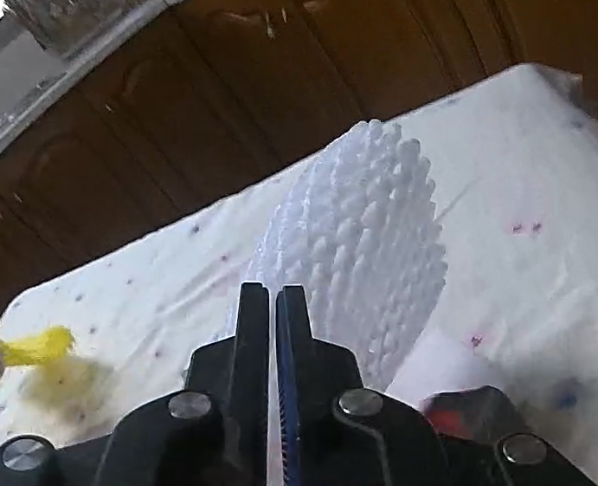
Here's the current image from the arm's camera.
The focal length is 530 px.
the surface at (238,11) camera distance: 1.21 m.
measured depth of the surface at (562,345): 0.23 m.
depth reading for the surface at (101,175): 1.40 m.
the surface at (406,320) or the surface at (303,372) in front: The surface at (303,372).
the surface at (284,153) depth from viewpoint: 1.63 m.
